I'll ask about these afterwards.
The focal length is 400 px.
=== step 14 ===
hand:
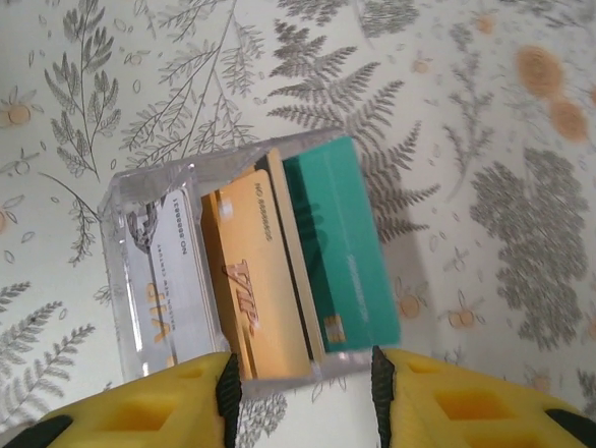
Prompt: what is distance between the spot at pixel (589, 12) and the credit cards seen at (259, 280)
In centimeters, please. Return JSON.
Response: {"result_cm": 33.4}

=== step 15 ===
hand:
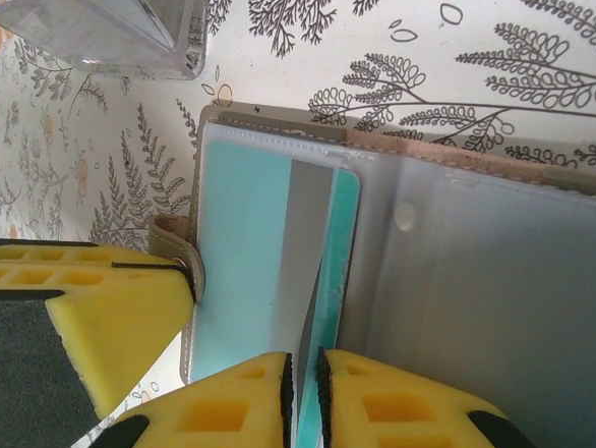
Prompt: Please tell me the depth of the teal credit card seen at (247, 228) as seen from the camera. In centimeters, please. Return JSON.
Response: {"result_cm": 10.6}

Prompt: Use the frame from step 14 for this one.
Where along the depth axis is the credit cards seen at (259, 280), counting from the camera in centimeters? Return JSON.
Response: {"result_cm": 16.8}

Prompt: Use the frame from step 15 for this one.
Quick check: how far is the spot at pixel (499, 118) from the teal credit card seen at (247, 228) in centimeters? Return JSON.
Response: {"result_cm": 6.5}

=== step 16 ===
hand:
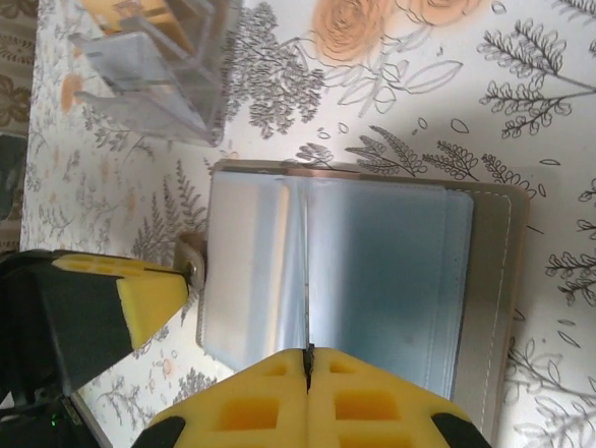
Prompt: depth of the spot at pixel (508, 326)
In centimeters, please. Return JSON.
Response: {"result_cm": 11.3}

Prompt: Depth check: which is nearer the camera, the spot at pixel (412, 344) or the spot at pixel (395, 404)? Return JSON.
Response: {"result": "spot at pixel (395, 404)"}

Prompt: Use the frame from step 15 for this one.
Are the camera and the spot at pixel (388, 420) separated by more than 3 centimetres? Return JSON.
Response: {"result": true}

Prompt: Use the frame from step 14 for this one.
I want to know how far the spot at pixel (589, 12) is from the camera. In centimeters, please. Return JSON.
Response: {"result_cm": 30.1}

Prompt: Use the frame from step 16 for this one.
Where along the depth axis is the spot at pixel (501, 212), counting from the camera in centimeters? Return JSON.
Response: {"result_cm": 11.2}

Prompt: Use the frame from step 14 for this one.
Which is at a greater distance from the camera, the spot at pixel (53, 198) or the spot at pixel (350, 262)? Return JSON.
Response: {"result": "spot at pixel (53, 198)"}

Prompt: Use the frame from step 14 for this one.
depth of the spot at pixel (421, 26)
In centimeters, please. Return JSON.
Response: {"result_cm": 26.8}

